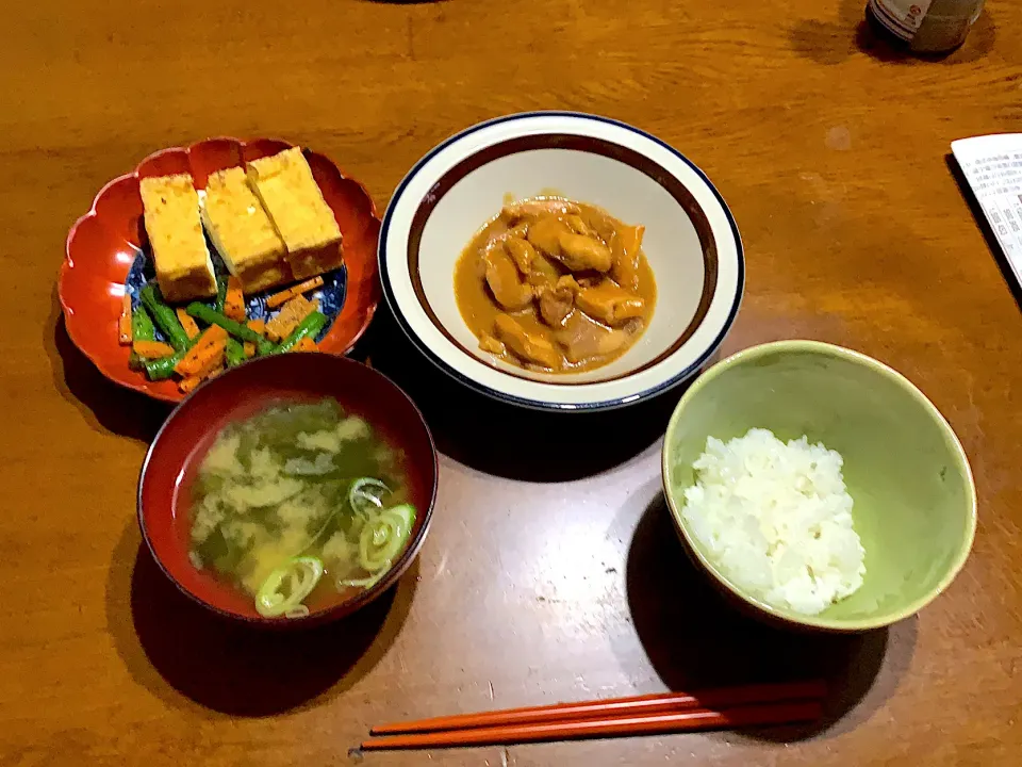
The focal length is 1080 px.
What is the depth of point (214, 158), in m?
0.605
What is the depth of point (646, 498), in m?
0.521
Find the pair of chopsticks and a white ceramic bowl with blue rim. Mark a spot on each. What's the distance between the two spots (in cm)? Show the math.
Pair of chopsticks: pixel (610, 716), depth: about 46.7 cm
White ceramic bowl with blue rim: pixel (580, 176), depth: about 60.3 cm
Offset in the image plane: about 25.9 cm
Depth offset = 60.3 - 46.7 = 13.6 cm
Total distance = sqrt(offset in the image plane^2 + depth offset^2) = sqrt(25.9^2 + 13.6^2) = 29.3 cm
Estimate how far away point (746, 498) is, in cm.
48.8
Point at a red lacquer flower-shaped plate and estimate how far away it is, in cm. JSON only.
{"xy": [125, 250], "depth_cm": 58.7}
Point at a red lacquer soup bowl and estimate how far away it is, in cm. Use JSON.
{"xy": [245, 404], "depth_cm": 50.5}
